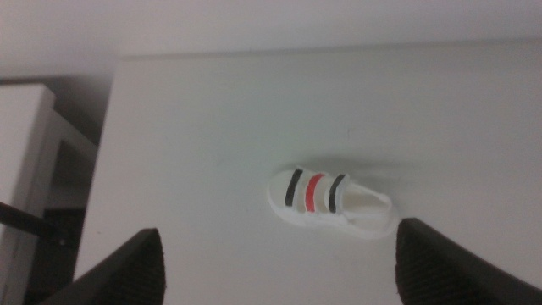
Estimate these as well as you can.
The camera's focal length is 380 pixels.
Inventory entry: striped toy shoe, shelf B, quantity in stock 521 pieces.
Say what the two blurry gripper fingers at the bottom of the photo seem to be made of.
They seem to be made of dark plastic or rubber.
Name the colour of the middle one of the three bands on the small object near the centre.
The middle band is red.
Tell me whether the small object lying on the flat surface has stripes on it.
Yes, it has stripes across it.
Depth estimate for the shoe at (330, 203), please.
35.5 centimeters
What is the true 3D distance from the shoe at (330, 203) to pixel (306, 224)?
5.0 centimeters
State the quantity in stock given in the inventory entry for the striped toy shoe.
The quantity in stock is 521 pieces.
